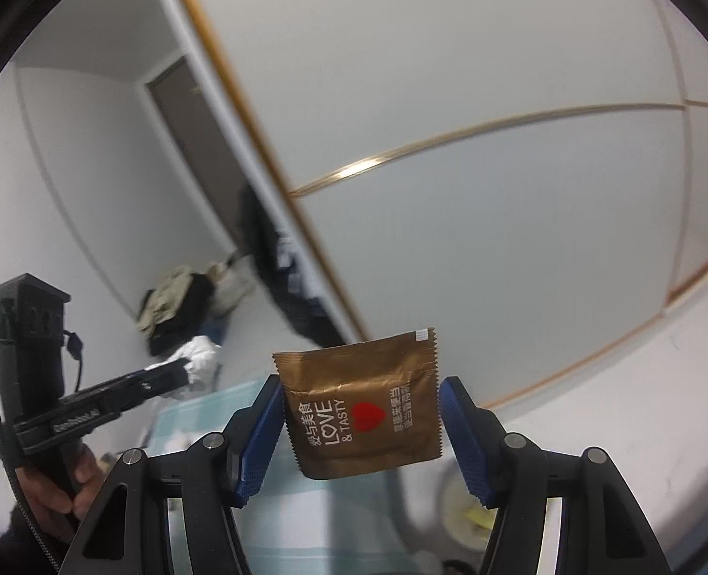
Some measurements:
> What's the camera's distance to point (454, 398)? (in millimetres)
88
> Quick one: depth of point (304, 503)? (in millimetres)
276
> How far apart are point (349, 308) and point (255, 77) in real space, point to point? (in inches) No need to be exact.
12
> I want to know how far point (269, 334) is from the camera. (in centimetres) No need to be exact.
125
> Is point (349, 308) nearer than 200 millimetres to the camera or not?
nope
